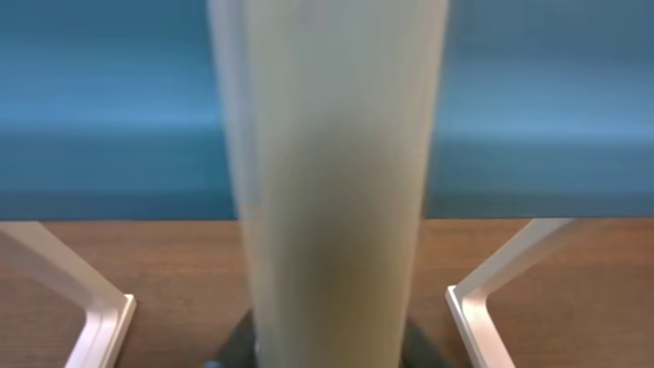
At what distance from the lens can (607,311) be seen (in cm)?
30.3

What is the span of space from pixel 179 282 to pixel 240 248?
0.063 m

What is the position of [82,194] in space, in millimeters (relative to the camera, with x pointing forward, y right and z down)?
(67, -49, 2)

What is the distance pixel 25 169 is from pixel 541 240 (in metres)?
0.203

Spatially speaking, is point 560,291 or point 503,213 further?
point 560,291

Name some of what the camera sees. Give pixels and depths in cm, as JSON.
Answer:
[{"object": "pale pipette", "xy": [332, 184], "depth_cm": 5.1}]

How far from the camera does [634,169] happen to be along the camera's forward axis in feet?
0.245

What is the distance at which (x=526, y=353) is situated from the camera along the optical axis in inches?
10.53

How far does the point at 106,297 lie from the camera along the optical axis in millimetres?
238

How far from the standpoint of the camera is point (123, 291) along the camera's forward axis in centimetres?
28.6

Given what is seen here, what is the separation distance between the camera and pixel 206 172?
67 mm

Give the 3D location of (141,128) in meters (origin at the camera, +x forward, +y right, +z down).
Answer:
(0.064, -0.035, -0.011)

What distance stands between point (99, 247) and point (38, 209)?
30.2 cm

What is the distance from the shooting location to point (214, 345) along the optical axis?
10.12 inches

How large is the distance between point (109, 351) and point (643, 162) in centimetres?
30.0

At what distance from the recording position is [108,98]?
0.214 ft

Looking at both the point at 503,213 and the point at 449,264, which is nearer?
the point at 503,213
